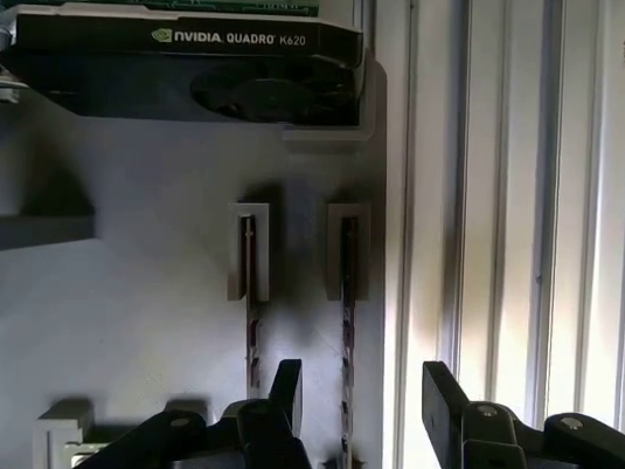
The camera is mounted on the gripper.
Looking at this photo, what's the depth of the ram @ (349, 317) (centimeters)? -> 17.3 centimeters
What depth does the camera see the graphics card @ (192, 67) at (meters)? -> 0.118 meters
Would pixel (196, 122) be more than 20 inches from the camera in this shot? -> No
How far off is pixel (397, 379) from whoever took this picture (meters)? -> 0.195 meters
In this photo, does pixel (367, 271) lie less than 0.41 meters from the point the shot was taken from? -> Yes
